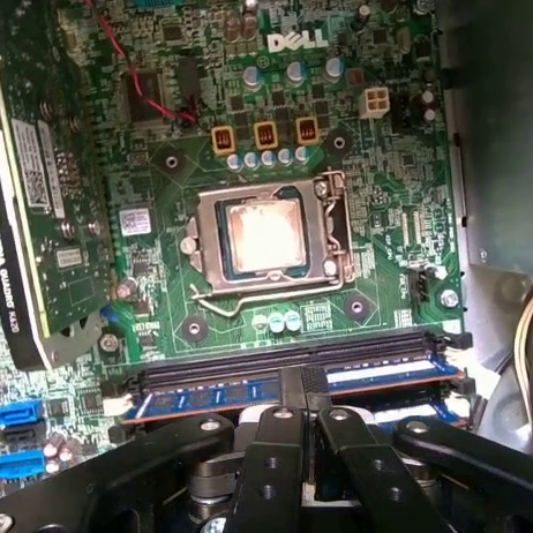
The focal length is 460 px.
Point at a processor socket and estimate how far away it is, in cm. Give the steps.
Pixel: (265, 238)
Opposite edges: (190, 257), (349, 232)
Span in pixels = √((349 - 190)² + (257 - 232)²) = 161 px
Real span ≈ 7.2 cm
Distance = focal length · real span / span in pixels = 460 · 7.2 / 161 = 20.6 cm
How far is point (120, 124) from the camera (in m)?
0.199
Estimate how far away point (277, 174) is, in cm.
20.3
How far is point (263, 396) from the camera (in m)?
0.192
